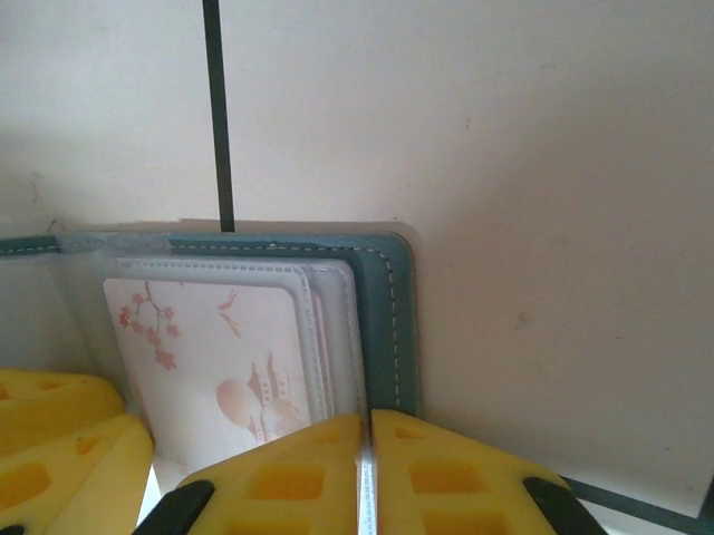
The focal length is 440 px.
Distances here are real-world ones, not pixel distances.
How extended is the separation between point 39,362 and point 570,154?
155 mm

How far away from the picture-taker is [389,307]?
86 mm

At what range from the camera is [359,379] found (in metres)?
0.092

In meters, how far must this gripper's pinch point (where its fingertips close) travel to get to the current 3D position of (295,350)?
0.023

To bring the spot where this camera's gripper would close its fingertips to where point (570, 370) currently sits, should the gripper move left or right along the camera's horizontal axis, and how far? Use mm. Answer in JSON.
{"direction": "right", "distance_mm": 35}

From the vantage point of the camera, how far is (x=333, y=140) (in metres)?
0.082

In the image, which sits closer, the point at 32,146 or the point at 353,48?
the point at 353,48

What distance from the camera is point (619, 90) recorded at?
0.061m

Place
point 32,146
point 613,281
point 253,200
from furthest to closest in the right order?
point 32,146, point 253,200, point 613,281

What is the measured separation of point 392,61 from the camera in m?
0.073

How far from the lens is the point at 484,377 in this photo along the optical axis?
0.084 metres

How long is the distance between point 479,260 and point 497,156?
0.018m

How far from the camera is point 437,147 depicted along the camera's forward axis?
7.4 centimetres

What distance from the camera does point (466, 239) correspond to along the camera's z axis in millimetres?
77

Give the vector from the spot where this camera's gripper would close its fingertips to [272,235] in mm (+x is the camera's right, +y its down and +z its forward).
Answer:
(-20, -42, 1)

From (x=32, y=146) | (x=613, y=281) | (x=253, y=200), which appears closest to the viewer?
(x=613, y=281)

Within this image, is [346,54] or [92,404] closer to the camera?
[346,54]

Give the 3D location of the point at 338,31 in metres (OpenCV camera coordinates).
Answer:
(-0.003, -0.041, 0.075)

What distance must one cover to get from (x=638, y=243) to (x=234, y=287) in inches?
2.98

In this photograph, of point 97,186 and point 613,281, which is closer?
point 613,281

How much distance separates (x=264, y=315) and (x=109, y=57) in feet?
0.223

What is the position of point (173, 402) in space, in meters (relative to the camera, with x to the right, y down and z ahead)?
(-0.049, 0.035, 0.116)

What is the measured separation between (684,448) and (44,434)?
0.469 ft

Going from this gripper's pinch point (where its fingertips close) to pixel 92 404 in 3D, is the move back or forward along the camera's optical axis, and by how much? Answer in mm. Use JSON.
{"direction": "forward", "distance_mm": 28}

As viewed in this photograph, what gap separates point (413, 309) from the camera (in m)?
0.085

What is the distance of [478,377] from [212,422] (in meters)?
0.069

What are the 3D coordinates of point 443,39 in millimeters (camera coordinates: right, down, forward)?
(14, -37, 69)
